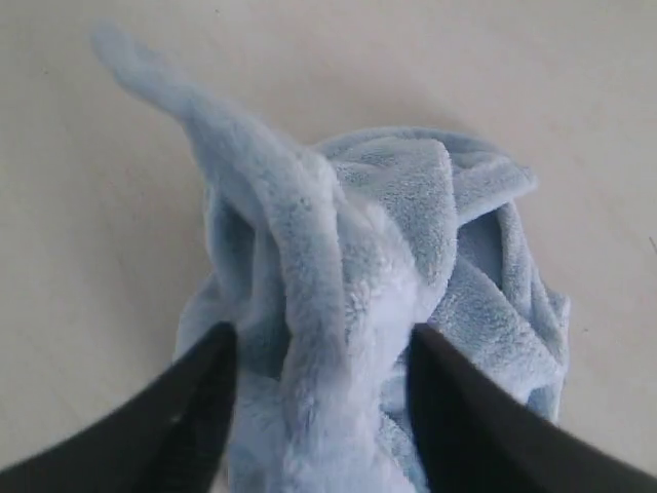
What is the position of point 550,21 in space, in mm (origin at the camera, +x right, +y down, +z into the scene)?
(182, -166, 414)

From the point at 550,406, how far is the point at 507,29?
0.939 feet

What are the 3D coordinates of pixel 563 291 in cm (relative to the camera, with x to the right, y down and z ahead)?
(16.4, 4.6, 35.4)

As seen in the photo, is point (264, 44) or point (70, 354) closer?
point (70, 354)

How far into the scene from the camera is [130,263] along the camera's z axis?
1.152 ft

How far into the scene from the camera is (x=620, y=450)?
326 millimetres

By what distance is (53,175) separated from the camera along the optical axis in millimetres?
367

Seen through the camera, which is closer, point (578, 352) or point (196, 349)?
point (196, 349)

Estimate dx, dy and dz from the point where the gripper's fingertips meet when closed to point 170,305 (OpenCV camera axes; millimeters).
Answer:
(-105, 22, 224)

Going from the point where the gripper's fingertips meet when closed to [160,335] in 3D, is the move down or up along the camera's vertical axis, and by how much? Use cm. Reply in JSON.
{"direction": "down", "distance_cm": 4.1}

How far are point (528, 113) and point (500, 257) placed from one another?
0.138m

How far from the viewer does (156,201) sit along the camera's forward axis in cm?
36.3

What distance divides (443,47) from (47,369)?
0.368 m

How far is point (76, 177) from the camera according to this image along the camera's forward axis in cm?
36.7

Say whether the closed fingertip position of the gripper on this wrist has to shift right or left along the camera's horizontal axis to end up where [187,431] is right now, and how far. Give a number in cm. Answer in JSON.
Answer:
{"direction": "left", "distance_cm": 2.4}

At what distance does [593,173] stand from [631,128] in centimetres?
5.0

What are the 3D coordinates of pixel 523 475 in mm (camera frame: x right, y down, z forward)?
(26, 33, 67)

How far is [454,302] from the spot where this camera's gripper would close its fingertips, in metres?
0.172

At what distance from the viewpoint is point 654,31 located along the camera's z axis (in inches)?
16.40

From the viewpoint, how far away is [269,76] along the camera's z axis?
15.48 inches

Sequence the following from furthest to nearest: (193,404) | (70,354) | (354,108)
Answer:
(354,108) > (70,354) > (193,404)

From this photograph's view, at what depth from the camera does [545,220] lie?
0.368 m

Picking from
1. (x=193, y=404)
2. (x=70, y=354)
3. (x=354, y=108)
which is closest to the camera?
(x=193, y=404)

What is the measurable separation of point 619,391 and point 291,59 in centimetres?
33.2

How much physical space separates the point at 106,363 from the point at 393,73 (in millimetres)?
294

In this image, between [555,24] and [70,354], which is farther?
[555,24]

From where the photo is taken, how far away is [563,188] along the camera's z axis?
37.5 cm
